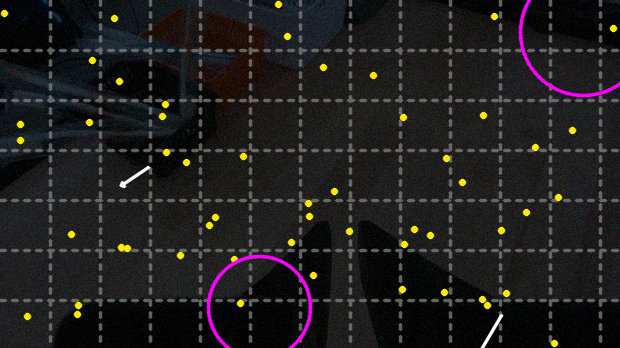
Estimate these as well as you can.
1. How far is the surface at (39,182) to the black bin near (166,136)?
0.161 metres
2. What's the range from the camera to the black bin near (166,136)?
0.336 metres
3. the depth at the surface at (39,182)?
0.352 metres
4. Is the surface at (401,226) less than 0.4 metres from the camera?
yes
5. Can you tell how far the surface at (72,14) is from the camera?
2.199 metres
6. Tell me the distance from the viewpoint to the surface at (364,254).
0.093 metres
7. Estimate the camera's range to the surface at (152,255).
0.296 metres
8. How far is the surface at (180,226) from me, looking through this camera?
0.312 metres
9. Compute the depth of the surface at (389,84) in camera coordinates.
0.410 metres
